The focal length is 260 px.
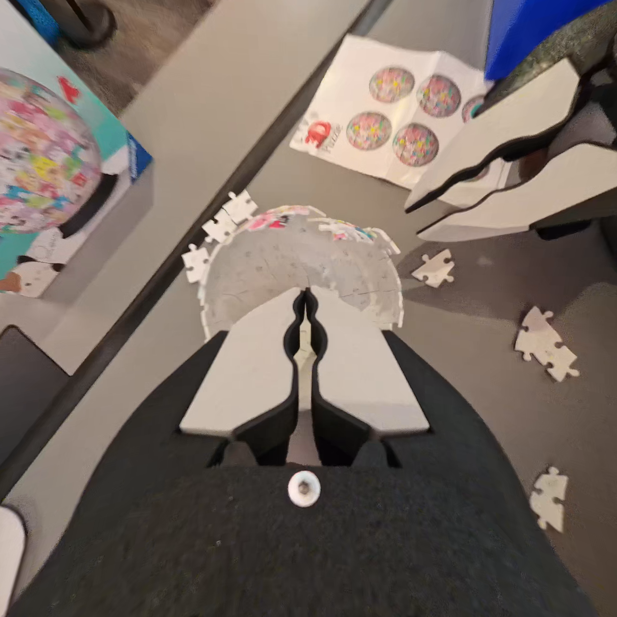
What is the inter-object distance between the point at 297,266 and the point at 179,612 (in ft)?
0.432

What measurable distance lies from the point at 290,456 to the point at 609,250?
33.5 cm

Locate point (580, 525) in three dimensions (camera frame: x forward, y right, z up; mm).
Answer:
(201, 211, -168)

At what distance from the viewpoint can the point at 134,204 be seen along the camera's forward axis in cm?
27.8

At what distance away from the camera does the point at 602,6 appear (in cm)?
11.8

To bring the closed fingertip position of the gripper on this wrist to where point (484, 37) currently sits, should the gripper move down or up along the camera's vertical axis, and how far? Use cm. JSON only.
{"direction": "up", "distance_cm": 27.6}

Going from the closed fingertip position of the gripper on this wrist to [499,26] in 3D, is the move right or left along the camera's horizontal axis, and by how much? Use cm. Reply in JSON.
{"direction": "right", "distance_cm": 18.1}

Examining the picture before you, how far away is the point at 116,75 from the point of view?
1.155m

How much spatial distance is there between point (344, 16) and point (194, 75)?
0.182 metres

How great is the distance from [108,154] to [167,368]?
0.211 metres

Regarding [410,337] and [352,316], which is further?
[410,337]

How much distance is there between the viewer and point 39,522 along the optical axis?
236mm

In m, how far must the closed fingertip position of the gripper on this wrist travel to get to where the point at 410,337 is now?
0.134

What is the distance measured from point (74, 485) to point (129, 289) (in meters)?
0.186

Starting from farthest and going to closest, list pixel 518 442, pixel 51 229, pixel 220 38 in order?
pixel 220 38, pixel 51 229, pixel 518 442

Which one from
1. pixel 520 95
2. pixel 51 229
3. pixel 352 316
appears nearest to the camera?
pixel 352 316

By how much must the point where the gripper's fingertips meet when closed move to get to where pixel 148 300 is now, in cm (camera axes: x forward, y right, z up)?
(11.7, -15.9, -0.2)

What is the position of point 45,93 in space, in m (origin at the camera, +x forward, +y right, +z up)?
(0.189, -0.192, 0.158)

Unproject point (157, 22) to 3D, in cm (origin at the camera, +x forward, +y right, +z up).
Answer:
(118.9, -69.3, 131.1)

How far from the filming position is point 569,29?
0.403 feet

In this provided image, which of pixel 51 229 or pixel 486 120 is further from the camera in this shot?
pixel 51 229

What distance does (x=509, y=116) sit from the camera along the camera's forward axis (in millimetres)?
136

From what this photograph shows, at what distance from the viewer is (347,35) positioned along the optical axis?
0.287 meters

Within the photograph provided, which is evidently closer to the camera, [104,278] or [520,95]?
[520,95]

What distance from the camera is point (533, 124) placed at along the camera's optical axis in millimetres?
132

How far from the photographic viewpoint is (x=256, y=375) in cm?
7.7

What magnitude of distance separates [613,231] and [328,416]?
32.4cm
